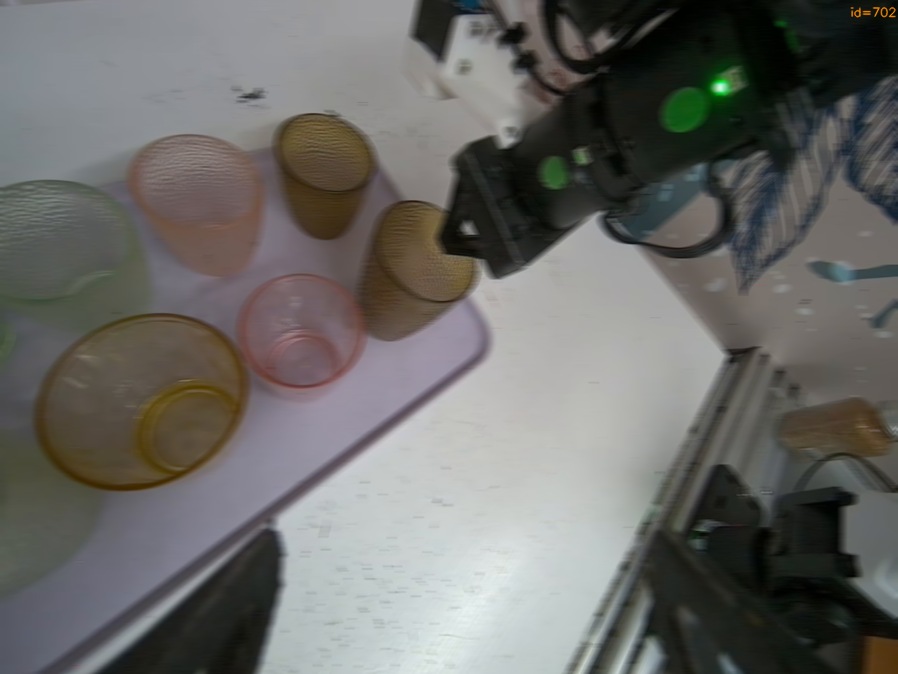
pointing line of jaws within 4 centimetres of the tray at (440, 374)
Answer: nope
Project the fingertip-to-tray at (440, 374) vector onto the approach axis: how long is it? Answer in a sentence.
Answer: The remaining forward travel before the fingers are even with the tray at (440, 374) is 23.4 centimetres.
